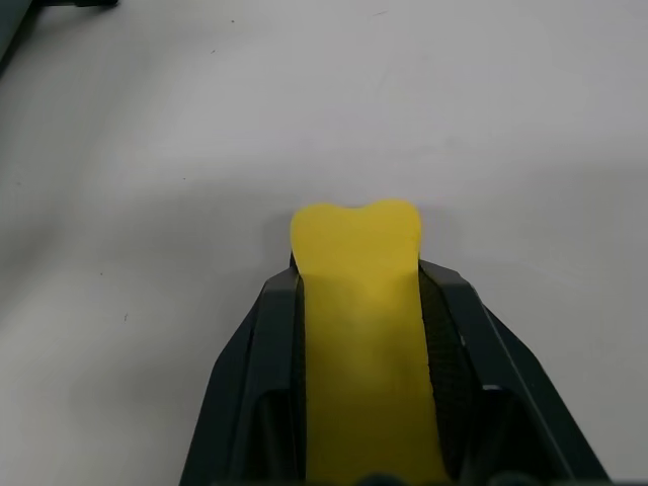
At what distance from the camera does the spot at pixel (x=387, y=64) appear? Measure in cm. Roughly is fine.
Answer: 14cm
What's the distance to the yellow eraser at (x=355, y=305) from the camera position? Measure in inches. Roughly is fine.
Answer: 3in
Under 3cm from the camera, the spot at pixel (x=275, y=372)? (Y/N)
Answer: N
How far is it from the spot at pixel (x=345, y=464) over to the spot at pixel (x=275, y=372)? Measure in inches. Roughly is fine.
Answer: 1in
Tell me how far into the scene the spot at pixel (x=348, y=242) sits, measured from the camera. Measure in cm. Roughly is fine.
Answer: 10cm
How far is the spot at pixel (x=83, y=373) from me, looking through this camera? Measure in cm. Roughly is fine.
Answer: 10cm
